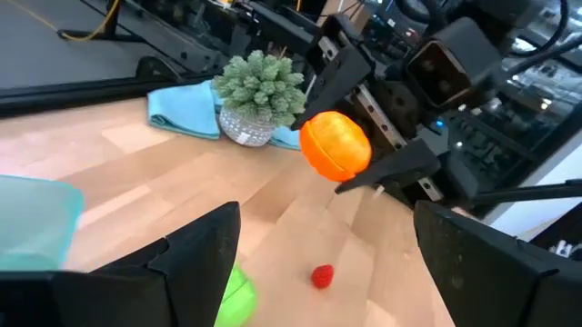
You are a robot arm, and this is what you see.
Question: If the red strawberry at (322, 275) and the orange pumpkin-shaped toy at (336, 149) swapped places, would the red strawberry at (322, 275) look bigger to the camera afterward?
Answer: yes

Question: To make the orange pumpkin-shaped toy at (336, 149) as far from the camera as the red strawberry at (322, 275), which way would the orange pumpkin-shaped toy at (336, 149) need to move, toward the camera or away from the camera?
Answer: away from the camera

